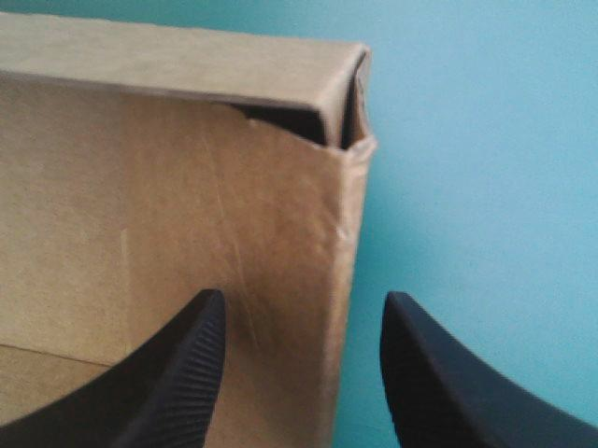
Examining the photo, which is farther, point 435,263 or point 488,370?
point 435,263

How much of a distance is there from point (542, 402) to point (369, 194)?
16.8 cm

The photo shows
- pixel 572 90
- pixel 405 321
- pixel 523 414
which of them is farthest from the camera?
pixel 572 90

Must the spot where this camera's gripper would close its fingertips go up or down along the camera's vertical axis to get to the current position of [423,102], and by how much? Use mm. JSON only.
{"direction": "up", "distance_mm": 82}

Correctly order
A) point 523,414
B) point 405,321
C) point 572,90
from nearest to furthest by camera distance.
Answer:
1. point 523,414
2. point 405,321
3. point 572,90

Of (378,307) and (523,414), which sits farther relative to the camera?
(378,307)

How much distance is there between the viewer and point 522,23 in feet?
0.729

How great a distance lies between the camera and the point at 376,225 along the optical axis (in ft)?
0.780

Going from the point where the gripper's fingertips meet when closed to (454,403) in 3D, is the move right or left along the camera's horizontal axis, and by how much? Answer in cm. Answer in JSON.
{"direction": "right", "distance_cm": 2.3}

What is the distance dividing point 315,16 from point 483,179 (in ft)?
0.386

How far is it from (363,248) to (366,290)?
0.87 inches

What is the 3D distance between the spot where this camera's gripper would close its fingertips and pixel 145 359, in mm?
48

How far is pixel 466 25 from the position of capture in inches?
8.90

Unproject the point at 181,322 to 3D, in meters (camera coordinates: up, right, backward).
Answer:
(-0.025, -0.025, -0.098)

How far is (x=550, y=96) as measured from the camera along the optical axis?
22.3cm

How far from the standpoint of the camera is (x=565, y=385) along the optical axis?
0.229 m

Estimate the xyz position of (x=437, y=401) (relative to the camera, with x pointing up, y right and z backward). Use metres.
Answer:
(-0.034, 0.024, -0.080)

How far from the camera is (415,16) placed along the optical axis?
9.02 inches

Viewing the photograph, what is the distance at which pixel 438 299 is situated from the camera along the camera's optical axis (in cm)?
23.5

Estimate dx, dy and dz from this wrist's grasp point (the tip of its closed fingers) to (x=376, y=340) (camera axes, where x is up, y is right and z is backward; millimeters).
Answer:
(-40, 39, -118)

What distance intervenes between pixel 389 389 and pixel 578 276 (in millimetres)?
161

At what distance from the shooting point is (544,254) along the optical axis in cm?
22.7

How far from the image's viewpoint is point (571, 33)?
0.220 metres

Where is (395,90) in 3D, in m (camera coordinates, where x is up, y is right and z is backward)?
(0.057, 0.049, -0.233)

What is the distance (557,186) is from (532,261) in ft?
0.127

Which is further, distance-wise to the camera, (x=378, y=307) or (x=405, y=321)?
(x=378, y=307)

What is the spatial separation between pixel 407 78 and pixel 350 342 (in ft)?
0.454
